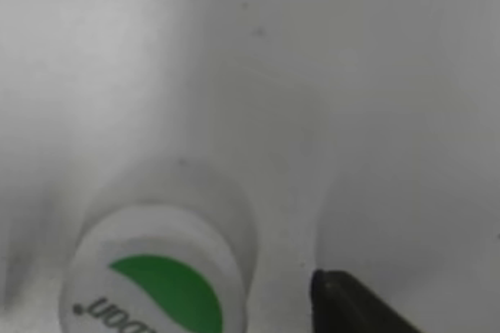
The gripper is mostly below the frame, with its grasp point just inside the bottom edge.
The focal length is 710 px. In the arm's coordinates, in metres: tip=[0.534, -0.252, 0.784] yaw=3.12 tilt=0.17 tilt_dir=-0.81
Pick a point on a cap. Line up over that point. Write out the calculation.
Cap: at (153, 297)
Where the gripper would land: (140, 332)
Gap right in the picture ≈ 0.004 m
Gap up in the picture ≈ 0.012 m
Picture right, in the arm's axes = (cos(yaw), sin(yaw)) = (cos(3.12), sin(3.12)) = (-1.000, 0.022)
Picture up, in the arm's axes = (-sin(yaw), cos(yaw)) = (-0.022, -1.000)
Move = gap right × picture right + gap up × picture up = 0.004 × (-1.000, 0.022) + 0.012 × (-0.022, -1.000) = (-0.004, -0.012) m
Goal = tip + move = (0.534, -0.252) + (-0.004, -0.012) = (0.530, -0.264) m
Length of the move = √((-0.004)² + (-0.012)²) = 0.013 m
Lined up before moving (within 0.02 m)? 0.013 < 0.02, so yes
